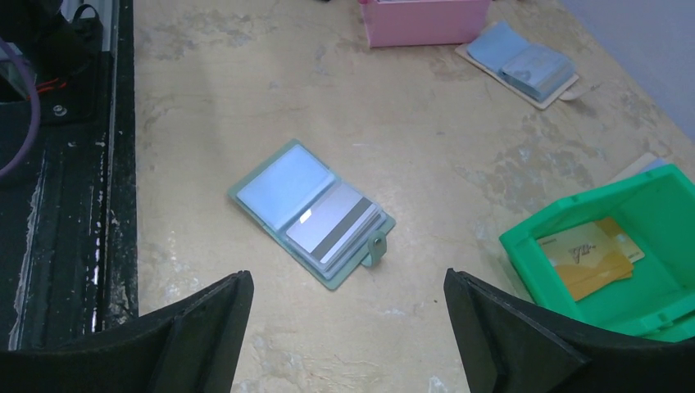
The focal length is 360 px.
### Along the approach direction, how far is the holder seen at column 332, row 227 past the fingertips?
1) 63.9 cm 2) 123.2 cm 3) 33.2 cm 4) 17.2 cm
4) 17.2 cm

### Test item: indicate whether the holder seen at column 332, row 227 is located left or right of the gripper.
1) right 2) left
2) left

